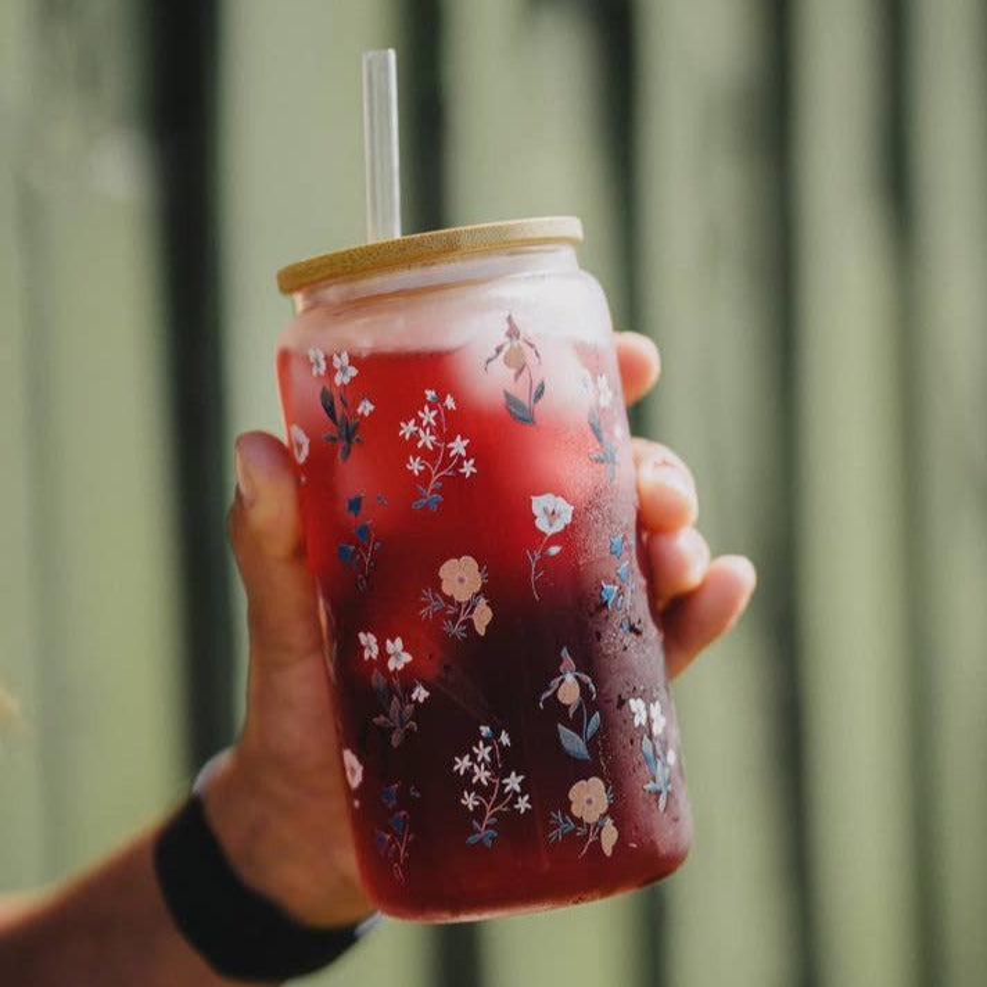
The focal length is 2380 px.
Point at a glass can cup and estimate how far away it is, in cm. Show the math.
Location: (483, 573)
Opposite edges: (427, 234), (533, 905)
Apparent span = √((533 - 427)² + (905 - 234)²) = 679 px
Physical span ≈ 14.6 cm
Depth = focal length × physical span / apparent span = 2380 × 14.6 / 679 = 51.2 cm
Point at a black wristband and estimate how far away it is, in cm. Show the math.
Location: (234, 910)
Opposite edges: (157, 843), (312, 971)
Apparent span = √((312 - 157)² + (971 - 843)²) = 201 px
Physical span ≈ 5.3 cm
Depth = focal length × physical span / apparent span = 2380 × 5.3 / 201 = 62.8 cm
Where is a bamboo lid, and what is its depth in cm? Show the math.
Location: (427, 250)
Opposite edges: (277, 275), (580, 222)
Apparent span = √((580 - 277)² + (275 - 222)²) = 308 px
Physical span ≈ 6.6 cm
Depth = focal length × physical span / apparent span = 2380 × 6.6 / 308 = 51.0 cm
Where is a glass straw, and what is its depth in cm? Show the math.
Location: (381, 144)
Opposite edges: (380, 50), (383, 239)
Apparent span = √((383 - 380)² + (239 - 50)²) = 189 px
Physical span ≈ 4.2 cm
Depth = focal length × physical span / apparent span = 2380 × 4.2 / 189 = 52.9 cm
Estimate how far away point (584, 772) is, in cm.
51.3
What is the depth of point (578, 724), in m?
0.512
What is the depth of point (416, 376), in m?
0.513
